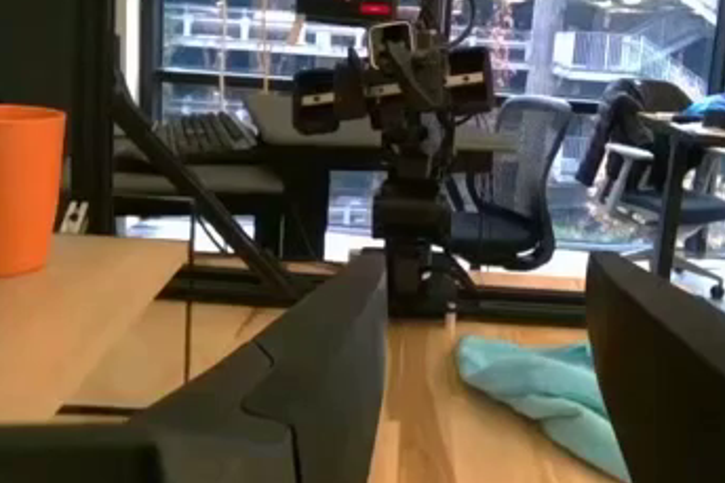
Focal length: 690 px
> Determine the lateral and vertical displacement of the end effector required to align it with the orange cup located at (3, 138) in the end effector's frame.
Left 26.8 centimetres / down 7.4 centimetres.
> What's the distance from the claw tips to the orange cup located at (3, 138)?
40.3 centimetres.
